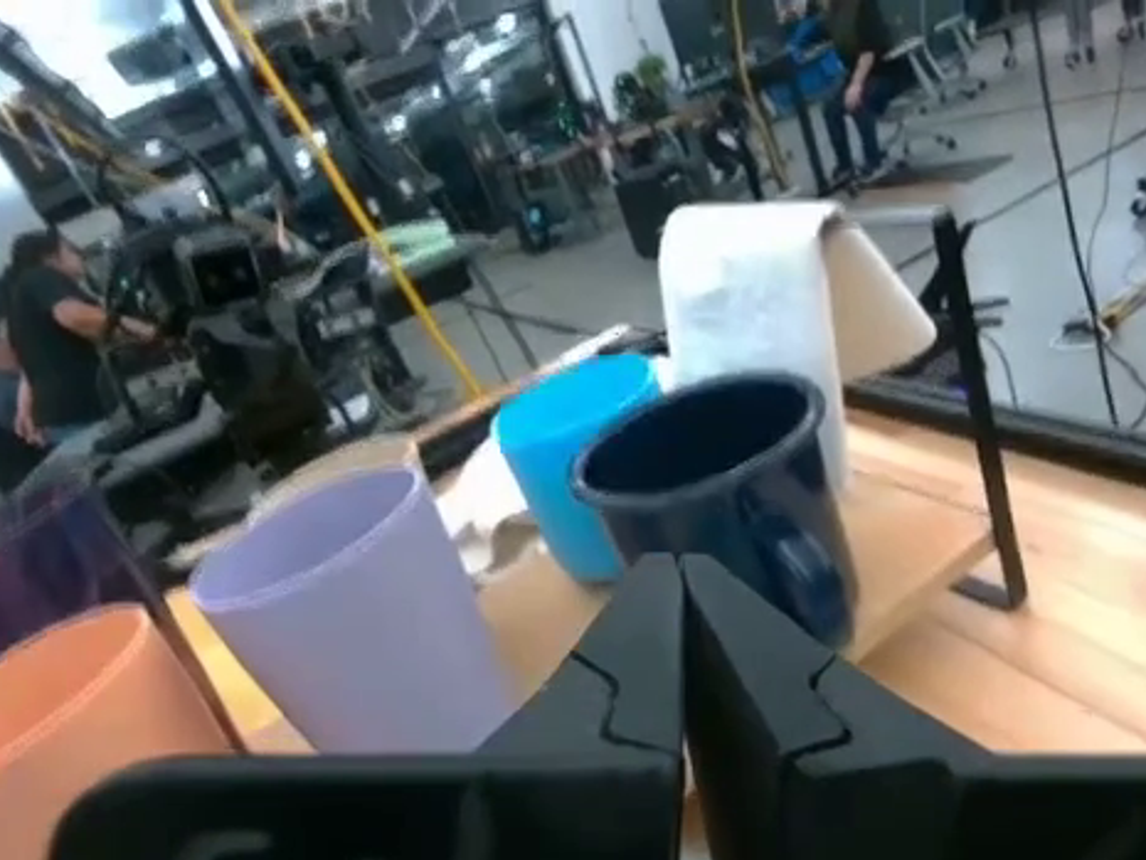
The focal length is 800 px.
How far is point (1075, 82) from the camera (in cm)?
522.6
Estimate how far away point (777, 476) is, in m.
0.279
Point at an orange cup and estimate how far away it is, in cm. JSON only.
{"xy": [80, 705], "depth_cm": 20.2}
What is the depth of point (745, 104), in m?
5.110
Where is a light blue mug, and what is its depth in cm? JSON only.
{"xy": [582, 397], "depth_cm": 42.7}
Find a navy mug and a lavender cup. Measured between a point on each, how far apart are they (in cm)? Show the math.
Navy mug: pixel (671, 506), depth ≈ 27.6 cm
Lavender cup: pixel (336, 595), depth ≈ 22.5 cm
Gap in the image plane ≈ 10.0 cm
Depth gap = 27.6 − 22.5 = 5.1 cm
Straight-line distance = √(gap in the image plane² + depth gap²) = √(10.0² + 5.1²) = 11.2 cm
